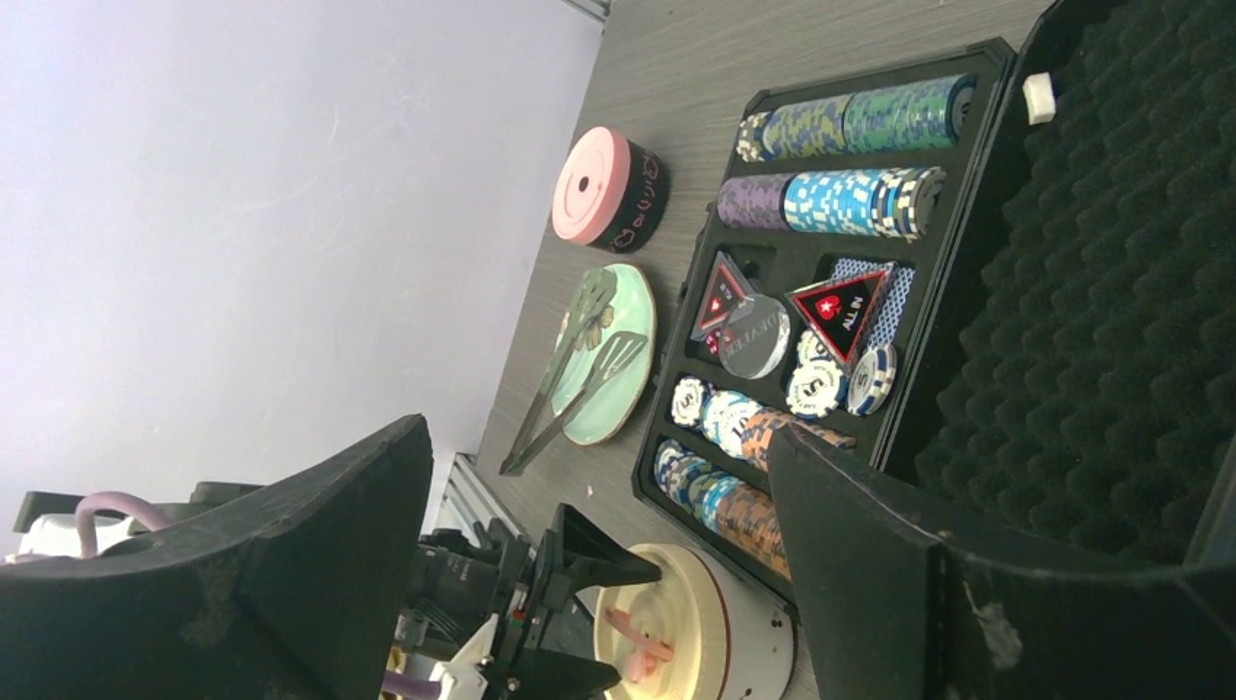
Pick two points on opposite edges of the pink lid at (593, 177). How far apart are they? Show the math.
True size ≈ 11.7 cm
Edge pixels: (570, 241), (611, 132)
Size in the image = √((611 - 570)² + (241 - 132)²) = 116 px
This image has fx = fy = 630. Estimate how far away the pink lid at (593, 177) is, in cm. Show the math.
Distance = focal length × true size / size in the image = 630 × 11.7 / 116 = 63.5 cm
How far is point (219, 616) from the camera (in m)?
0.068
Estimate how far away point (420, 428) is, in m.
0.140
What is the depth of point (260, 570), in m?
0.076
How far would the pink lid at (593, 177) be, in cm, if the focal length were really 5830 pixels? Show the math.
Distance = focal length × true size / size in the image = 5830 × 11.7 / 116 = 588.0 cm
